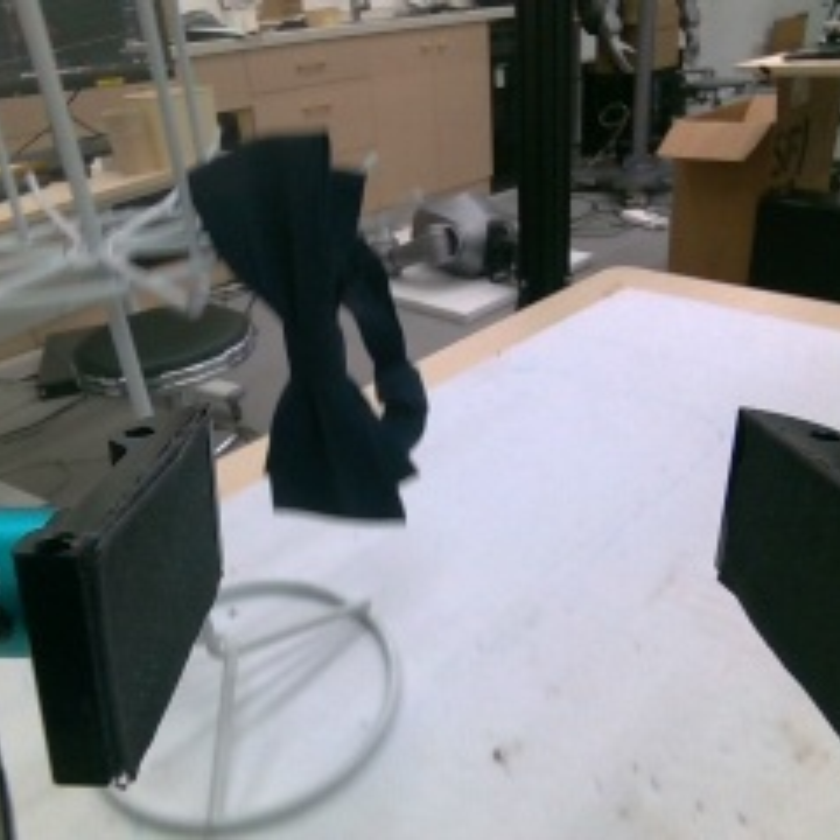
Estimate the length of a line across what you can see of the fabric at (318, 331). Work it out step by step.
Physical size ≈ 11.4 cm
Opposite edges: (267, 142), (368, 517)
Size in the image = √((368 - 267)² + (517 - 142)²) = 388 px
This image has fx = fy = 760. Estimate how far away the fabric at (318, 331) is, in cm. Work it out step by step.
Distance = focal length · physical size / size in the image = 760 · 11.4 / 388 = 22.3 cm
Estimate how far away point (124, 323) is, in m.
0.26
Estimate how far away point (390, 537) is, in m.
0.43
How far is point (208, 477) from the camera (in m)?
0.10
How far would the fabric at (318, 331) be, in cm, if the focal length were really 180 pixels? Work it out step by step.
Distance = focal length · physical size / size in the image = 180 · 11.4 / 388 = 5.3 cm
